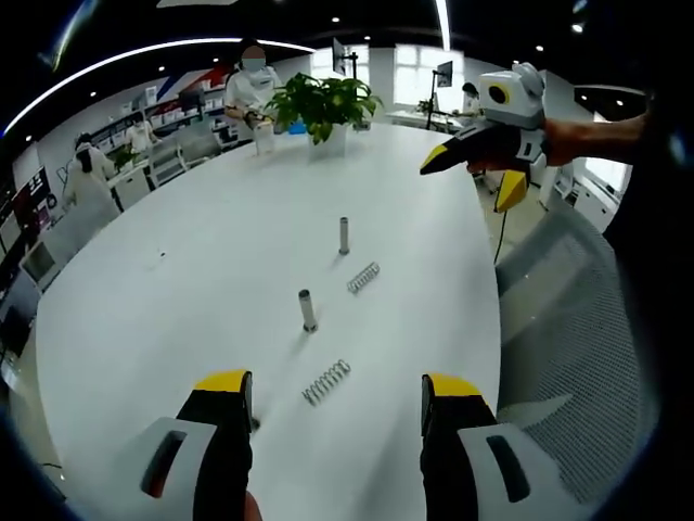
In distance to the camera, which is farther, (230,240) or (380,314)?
(230,240)

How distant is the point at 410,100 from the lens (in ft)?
13.611

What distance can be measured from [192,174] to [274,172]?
0.471 metres

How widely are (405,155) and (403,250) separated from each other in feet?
2.033

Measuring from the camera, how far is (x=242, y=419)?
2.76 inches

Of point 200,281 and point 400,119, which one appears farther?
point 400,119

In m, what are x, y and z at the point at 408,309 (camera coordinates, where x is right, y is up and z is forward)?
(0.081, -0.048, 0.268)

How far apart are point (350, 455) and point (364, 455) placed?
0.012 m

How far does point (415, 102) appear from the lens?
162.72 inches

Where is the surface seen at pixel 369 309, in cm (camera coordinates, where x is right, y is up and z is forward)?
(3.3, -4.7, 27.0)

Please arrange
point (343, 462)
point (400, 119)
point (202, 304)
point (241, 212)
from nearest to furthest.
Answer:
point (343, 462), point (202, 304), point (241, 212), point (400, 119)

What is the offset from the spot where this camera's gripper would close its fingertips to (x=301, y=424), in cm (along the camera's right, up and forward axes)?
(-3.9, -8.1, 5.7)

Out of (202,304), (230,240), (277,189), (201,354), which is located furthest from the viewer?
(277,189)

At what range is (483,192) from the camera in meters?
2.515

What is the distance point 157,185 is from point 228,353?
2946mm

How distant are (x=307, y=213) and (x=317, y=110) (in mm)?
436

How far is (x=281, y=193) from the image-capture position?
0.524m

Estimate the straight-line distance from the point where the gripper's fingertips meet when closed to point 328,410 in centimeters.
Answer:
9.9

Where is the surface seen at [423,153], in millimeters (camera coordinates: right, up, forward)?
(349, 496, 840)

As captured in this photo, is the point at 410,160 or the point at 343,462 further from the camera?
the point at 410,160

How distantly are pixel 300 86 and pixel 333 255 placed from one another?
666 mm

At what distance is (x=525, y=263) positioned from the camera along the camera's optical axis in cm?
27.1

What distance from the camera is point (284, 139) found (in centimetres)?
112.6

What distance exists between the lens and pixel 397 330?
248 millimetres

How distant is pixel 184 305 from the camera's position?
273mm

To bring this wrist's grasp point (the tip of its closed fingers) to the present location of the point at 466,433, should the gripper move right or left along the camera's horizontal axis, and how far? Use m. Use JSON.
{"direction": "right", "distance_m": 0.038}

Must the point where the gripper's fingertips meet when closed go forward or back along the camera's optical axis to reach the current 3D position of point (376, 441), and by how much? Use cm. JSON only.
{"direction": "forward", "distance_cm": 4.4}
